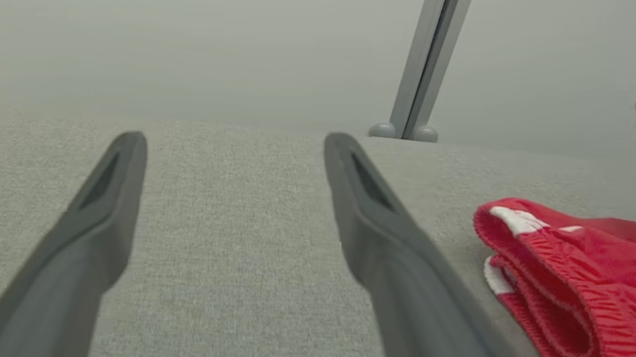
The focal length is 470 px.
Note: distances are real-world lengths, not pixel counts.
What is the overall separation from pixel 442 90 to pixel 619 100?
0.29 m

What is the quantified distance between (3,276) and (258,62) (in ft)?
1.69

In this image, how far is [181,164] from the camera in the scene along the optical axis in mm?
361

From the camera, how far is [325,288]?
0.28 metres

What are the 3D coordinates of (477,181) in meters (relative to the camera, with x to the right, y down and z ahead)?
(0.132, 0.001, 0.417)

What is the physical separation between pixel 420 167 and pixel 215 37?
0.39 metres

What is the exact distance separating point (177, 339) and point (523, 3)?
0.68 meters

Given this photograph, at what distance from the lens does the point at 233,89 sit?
2.338ft

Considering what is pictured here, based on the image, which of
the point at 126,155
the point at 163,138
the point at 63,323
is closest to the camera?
the point at 63,323

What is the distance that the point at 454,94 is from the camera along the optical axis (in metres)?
0.77

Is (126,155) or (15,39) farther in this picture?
(15,39)

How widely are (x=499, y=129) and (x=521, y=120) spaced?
0.04 m

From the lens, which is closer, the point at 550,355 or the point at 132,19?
the point at 550,355

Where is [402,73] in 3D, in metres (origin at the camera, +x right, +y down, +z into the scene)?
(0.129, -0.164, 0.731)

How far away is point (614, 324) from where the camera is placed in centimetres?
22.1

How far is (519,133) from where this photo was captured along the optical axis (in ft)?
2.71

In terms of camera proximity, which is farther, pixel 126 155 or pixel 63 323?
pixel 126 155

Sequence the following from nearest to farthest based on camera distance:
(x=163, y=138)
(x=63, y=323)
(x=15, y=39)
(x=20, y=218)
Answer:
1. (x=63, y=323)
2. (x=20, y=218)
3. (x=163, y=138)
4. (x=15, y=39)

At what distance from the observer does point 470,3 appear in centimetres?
68.3

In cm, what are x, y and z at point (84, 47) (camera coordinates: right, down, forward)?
(-35.2, -19.6, 64.5)

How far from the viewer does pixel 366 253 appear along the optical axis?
0.276 feet

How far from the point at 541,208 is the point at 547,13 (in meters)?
0.53

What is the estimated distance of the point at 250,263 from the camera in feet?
0.93
